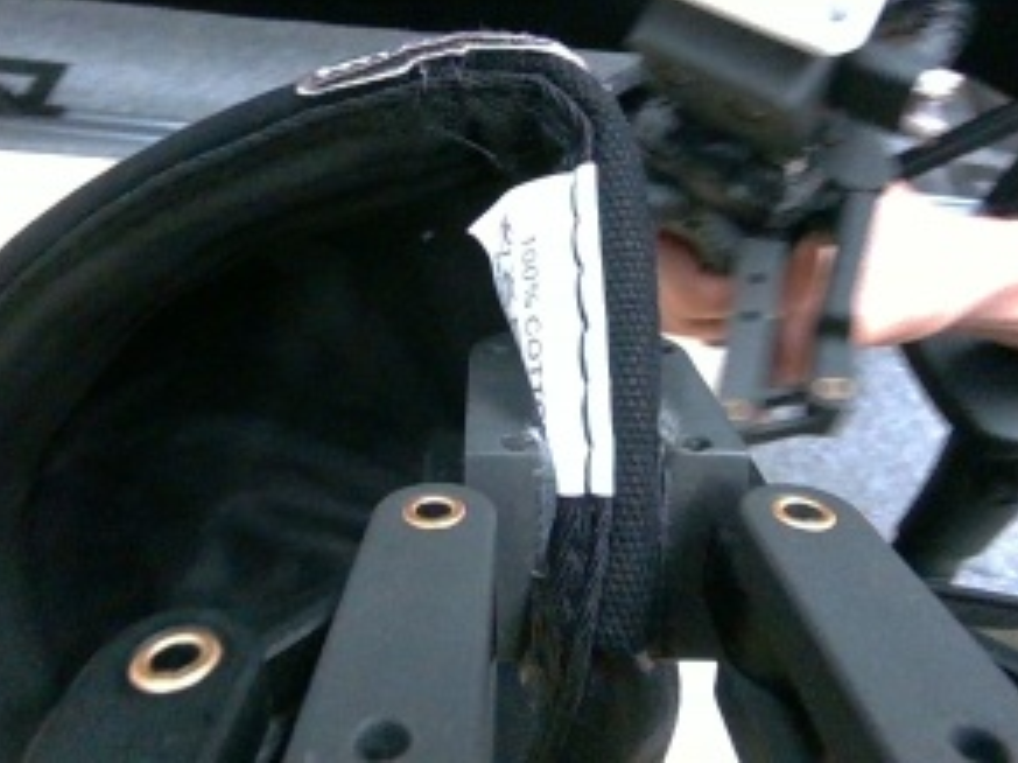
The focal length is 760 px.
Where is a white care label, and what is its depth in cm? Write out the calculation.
Pixel: (536, 232)
Opposite edges: (532, 183), (551, 459)
Apparent size = sqrt((551 - 532)**2 + (459 - 183)**2) = 277 px
True size ~ 3.3 cm
Distance from the camera = focal length * true size / apparent size = 760 * 3.3 / 277 = 9.1 cm
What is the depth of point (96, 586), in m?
0.148
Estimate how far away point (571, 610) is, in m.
0.086
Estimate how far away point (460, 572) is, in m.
0.067
